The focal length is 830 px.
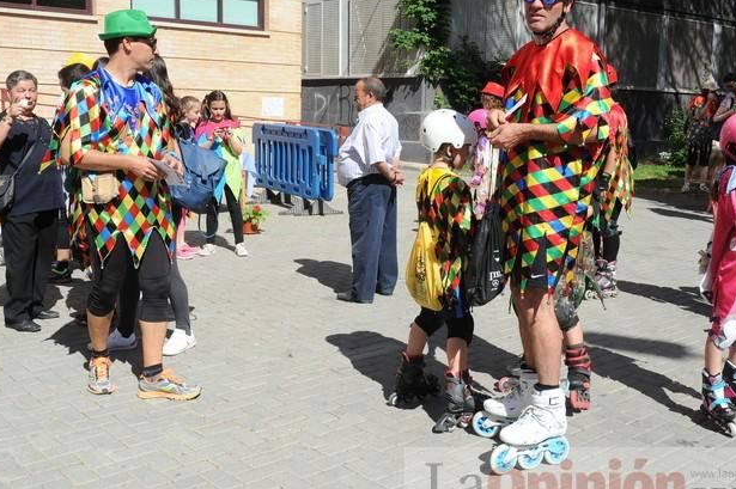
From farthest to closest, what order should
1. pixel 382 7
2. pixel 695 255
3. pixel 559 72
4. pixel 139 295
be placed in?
pixel 382 7
pixel 695 255
pixel 139 295
pixel 559 72

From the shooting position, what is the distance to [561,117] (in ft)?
12.1

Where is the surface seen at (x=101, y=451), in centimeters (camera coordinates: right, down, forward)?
(-131, 102, 415)

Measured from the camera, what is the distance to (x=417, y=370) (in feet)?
15.4

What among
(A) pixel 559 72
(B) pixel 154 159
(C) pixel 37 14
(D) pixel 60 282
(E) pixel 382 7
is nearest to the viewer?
(A) pixel 559 72

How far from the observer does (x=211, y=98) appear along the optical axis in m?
9.15

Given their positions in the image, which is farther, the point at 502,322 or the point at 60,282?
the point at 60,282

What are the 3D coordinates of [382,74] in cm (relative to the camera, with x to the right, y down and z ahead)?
(37, -433, 2101)

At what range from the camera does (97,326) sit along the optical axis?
16.1 ft

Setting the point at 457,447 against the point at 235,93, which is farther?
the point at 235,93

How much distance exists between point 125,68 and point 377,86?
9.78ft

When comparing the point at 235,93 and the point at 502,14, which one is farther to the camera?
the point at 502,14

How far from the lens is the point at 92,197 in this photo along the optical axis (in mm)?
4494

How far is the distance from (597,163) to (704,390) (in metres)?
1.53

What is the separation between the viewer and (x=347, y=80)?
22079 mm

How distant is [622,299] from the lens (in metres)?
7.45

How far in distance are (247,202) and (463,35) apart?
10.5m

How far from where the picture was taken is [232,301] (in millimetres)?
7244

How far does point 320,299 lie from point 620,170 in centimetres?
281

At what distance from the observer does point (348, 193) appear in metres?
7.38

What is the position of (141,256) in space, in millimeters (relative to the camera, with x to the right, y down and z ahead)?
(-1253, 66, 4649)

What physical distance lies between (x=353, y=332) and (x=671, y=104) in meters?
21.5

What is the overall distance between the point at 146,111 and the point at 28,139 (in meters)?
2.30
